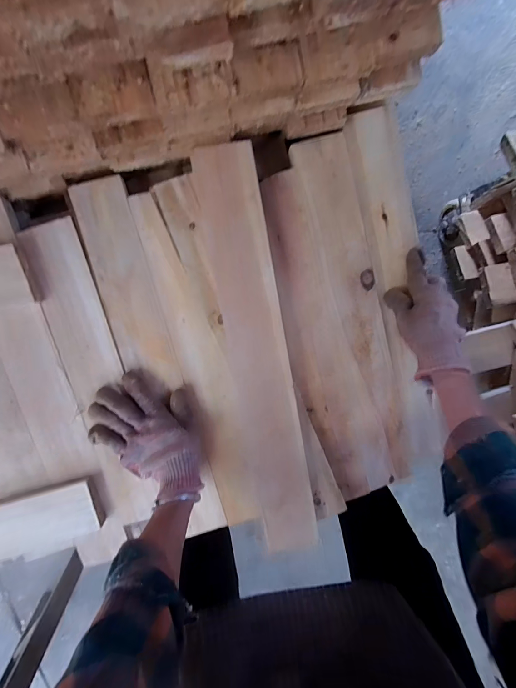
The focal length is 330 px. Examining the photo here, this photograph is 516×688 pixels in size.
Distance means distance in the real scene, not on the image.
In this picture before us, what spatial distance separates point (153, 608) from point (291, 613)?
31.7 centimetres

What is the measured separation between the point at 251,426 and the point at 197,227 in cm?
26.0

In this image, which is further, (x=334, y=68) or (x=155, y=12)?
(x=334, y=68)

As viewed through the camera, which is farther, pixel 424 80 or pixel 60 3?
pixel 424 80

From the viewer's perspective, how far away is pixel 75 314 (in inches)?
16.97

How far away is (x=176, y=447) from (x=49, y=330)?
0.22m

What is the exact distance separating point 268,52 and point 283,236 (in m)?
0.18

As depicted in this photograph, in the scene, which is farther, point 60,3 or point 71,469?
point 71,469

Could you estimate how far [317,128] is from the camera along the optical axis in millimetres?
405

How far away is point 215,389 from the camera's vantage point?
45.7 cm

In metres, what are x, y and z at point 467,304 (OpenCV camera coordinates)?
(0.457, -0.086, 0.724)

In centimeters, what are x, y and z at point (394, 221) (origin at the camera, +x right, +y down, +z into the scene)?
(18.5, -16.6, 45.0)

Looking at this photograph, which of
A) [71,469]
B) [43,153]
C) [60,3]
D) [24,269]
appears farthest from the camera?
[71,469]

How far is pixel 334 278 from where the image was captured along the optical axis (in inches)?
17.82

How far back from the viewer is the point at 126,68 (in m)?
0.30

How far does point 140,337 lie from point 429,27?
45.5 centimetres

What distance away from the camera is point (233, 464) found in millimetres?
462

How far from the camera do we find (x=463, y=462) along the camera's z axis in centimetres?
32.8

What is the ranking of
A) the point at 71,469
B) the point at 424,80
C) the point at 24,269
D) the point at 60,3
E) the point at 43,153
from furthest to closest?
the point at 424,80 → the point at 71,469 → the point at 24,269 → the point at 43,153 → the point at 60,3

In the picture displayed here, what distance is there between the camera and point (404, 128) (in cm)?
87.3

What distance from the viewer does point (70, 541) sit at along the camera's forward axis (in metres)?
0.46

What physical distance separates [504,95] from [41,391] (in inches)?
49.99

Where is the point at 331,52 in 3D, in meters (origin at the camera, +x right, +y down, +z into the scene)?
(0.071, -0.279, 0.318)
